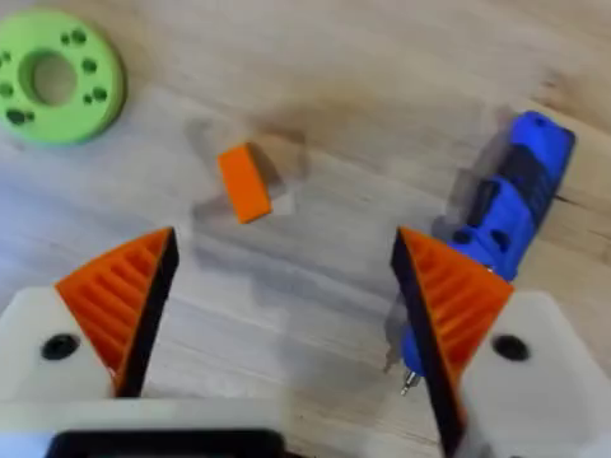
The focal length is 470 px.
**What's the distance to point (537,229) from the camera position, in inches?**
13.4 in

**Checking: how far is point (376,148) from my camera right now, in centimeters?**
34.7 cm

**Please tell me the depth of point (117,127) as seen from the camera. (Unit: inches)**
12.7 in

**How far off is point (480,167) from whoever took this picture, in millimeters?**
359 mm

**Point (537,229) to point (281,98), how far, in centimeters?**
20.4 cm

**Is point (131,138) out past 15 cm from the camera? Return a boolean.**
True

